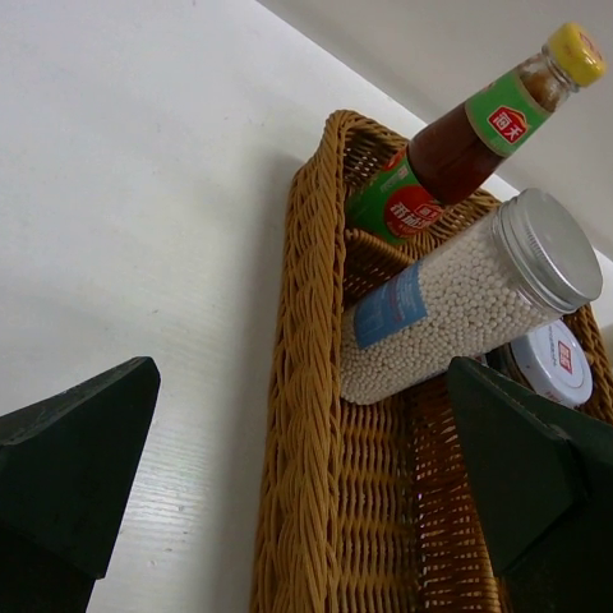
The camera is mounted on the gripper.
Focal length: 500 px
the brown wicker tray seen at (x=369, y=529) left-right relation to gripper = right
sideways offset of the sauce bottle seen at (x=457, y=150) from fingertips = 88 mm to the right
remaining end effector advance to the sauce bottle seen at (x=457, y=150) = 178 mm
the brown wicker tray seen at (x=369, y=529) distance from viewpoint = 273 mm
